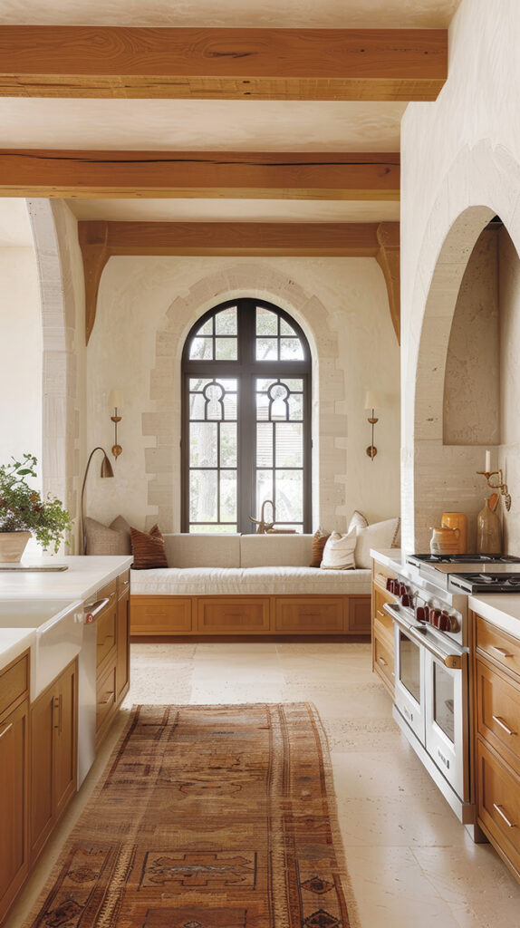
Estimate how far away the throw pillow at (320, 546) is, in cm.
628.5
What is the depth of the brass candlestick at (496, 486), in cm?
383.0
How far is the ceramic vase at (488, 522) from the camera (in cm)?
374.4
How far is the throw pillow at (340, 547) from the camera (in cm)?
593.8
